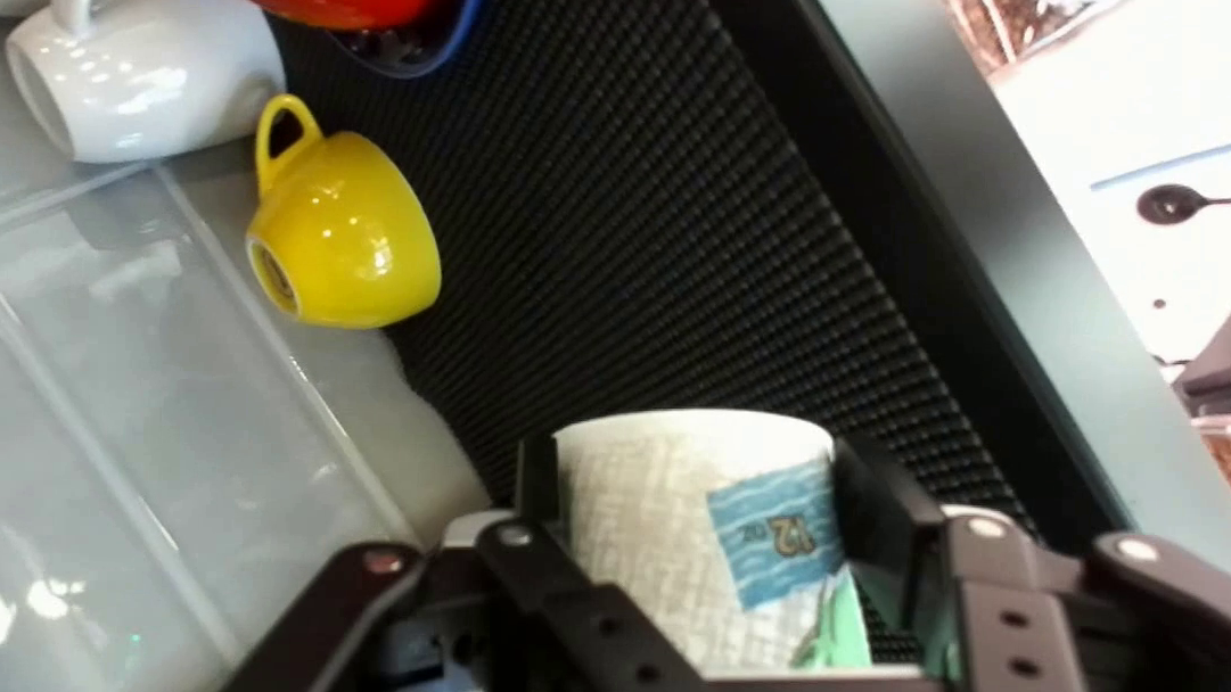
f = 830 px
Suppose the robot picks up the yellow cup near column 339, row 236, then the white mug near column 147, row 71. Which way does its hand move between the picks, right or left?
Left.

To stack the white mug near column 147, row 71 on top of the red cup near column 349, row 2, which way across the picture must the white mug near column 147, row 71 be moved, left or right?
Right.

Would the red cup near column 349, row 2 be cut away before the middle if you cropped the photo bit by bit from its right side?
No.

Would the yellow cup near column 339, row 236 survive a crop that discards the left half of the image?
No.

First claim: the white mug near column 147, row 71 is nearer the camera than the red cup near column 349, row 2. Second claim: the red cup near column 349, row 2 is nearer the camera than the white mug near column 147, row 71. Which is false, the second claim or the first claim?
The first claim.

